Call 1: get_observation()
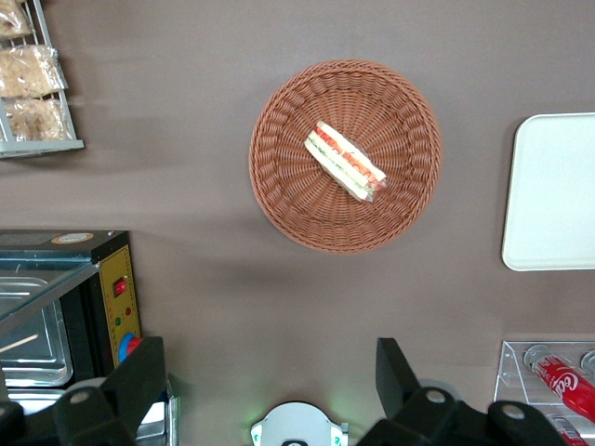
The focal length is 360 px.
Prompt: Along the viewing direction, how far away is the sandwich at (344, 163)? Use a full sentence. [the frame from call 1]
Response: From where the picture was taken, the sandwich at (344, 163) is about 0.51 m away.

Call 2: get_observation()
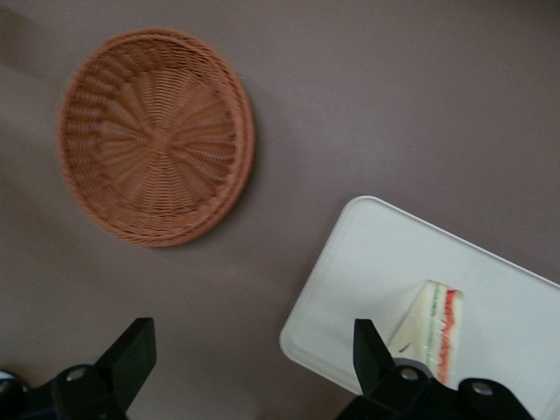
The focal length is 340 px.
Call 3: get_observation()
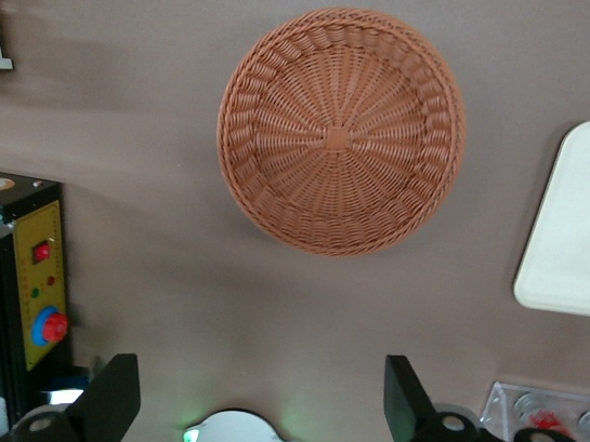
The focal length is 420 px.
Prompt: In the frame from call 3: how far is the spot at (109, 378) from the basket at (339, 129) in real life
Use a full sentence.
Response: In the real scene, the basket at (339, 129) and the spot at (109, 378) are separated by 0.45 m, point to point.

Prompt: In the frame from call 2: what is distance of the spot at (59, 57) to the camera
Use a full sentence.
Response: By my estimate, the spot at (59, 57) is 0.53 m from the camera.

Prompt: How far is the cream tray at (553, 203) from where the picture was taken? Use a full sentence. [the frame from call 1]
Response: By my estimate, the cream tray at (553, 203) is 0.61 m from the camera.

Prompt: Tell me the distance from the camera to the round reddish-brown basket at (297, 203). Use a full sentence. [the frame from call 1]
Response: The round reddish-brown basket at (297, 203) is at a depth of 0.61 m.

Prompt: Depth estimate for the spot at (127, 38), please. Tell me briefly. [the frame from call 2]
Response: The depth of the spot at (127, 38) is 0.45 m.

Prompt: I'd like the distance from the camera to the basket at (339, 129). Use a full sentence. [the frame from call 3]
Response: The distance between the lens and the basket at (339, 129) is 0.54 m.

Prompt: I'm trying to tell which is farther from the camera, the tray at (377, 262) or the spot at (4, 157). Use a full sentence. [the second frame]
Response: Of the tray at (377, 262) and the spot at (4, 157), the one farther from the camera is the spot at (4, 157).

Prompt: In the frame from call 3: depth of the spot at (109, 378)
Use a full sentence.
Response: The picture puts the spot at (109, 378) at a depth of 0.13 m.

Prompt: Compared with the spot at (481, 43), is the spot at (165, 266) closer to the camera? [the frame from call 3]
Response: No.

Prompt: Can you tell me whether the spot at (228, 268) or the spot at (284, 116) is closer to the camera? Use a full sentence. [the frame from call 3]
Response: Of the spot at (228, 268) and the spot at (284, 116), nearest the camera position is the spot at (284, 116).

